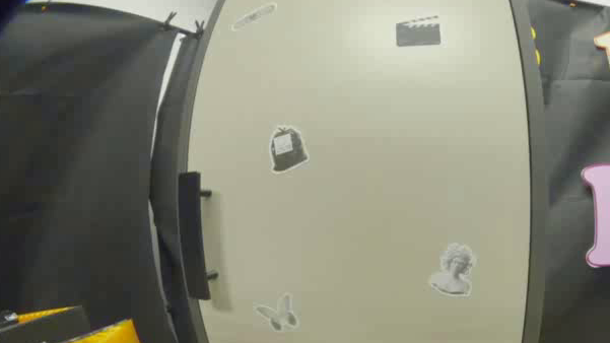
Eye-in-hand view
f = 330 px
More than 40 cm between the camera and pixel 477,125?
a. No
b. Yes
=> a
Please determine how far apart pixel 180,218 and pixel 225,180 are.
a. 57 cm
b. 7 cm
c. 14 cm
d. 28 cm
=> b
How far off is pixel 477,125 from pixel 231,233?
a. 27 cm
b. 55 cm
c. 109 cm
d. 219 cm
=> a
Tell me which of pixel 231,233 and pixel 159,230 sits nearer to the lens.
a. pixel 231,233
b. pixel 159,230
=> a
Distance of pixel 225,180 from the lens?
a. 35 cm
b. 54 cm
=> a
